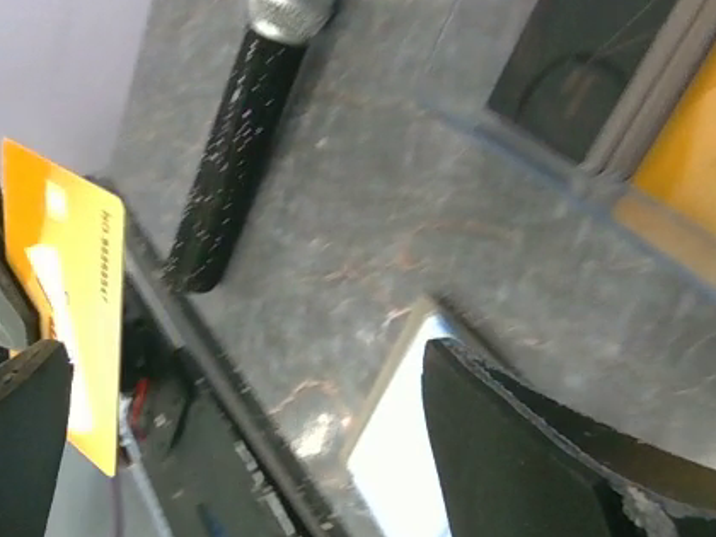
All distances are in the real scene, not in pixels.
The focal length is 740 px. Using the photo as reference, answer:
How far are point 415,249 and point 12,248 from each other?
209 mm

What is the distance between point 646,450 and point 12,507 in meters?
0.09

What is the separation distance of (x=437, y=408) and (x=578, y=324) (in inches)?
6.26

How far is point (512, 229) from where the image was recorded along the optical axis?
316mm

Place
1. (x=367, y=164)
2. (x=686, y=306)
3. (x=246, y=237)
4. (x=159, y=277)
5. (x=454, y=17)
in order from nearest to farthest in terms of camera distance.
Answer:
(x=686, y=306)
(x=454, y=17)
(x=367, y=164)
(x=246, y=237)
(x=159, y=277)

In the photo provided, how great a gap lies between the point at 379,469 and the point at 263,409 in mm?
129

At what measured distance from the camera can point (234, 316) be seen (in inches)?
19.59

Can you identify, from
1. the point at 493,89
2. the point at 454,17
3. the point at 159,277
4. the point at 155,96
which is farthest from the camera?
the point at 155,96

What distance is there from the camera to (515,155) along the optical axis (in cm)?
31.8

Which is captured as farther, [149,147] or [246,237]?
[149,147]

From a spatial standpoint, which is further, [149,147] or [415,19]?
[149,147]

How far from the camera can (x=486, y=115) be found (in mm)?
335

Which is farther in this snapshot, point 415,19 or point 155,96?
point 155,96

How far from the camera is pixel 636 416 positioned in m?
0.26

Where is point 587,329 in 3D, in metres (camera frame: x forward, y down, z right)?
(0.284, 0.022, 0.082)

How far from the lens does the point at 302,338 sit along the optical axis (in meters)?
0.43

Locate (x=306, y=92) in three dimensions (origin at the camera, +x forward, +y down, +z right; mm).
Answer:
(456, -109, -33)

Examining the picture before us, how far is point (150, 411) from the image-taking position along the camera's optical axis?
57.2 cm

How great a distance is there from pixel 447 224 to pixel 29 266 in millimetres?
205

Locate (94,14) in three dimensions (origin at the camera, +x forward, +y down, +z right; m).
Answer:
(0.740, -0.267, -0.276)

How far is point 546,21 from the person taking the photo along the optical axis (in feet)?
1.01

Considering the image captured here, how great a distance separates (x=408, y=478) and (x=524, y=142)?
0.15 m

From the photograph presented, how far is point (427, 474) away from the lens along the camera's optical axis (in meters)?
0.32
